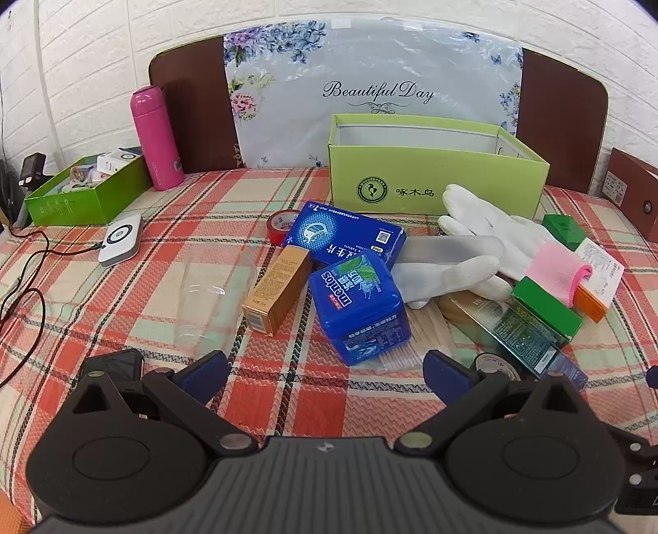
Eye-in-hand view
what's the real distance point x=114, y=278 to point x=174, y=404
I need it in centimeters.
about 31.2 centimetres
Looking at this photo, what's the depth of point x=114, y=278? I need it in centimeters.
about 30.0 centimetres
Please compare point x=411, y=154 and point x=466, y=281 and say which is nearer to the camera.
point x=466, y=281
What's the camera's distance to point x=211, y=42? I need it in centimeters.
about 36.7 centimetres
